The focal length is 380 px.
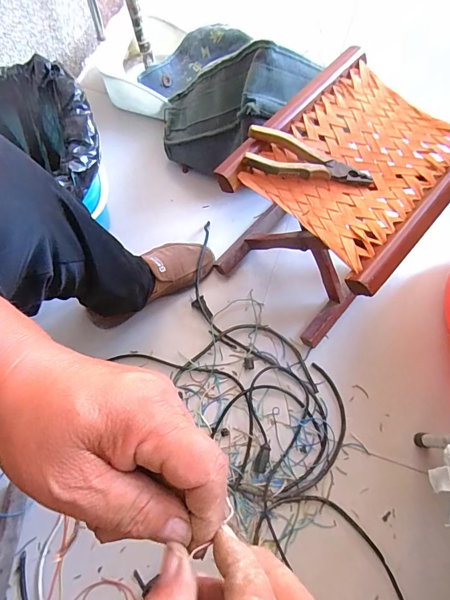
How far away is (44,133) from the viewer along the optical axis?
67.7cm

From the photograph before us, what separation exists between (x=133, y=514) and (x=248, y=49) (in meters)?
0.661

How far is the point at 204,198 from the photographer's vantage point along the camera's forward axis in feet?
2.677

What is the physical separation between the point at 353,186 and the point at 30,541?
2.307 ft

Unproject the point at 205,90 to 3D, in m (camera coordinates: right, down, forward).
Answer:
(-0.036, -0.390, 0.699)

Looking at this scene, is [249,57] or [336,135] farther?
[249,57]

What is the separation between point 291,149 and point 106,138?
54.7 centimetres

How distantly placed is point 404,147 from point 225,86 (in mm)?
334

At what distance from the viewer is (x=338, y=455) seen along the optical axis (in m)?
0.642

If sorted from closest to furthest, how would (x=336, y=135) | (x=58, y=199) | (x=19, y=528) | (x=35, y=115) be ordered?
(x=58, y=199), (x=336, y=135), (x=19, y=528), (x=35, y=115)

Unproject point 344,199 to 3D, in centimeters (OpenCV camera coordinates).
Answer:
(15.6, -13.1, 48.9)

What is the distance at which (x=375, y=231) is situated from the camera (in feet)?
1.527

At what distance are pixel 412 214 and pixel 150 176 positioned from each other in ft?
1.872

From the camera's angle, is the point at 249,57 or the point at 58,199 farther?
the point at 249,57

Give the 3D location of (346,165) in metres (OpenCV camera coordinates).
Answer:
(0.159, -0.176, 0.490)

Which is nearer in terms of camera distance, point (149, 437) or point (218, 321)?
point (149, 437)

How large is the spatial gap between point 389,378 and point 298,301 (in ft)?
0.725

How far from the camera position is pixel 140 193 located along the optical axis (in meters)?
0.831

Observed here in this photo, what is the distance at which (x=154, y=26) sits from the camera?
2.756 feet

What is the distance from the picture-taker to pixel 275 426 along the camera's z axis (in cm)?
65.6

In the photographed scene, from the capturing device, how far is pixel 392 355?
2.367 feet

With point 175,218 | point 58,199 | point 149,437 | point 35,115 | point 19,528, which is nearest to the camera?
point 149,437

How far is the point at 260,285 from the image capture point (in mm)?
748
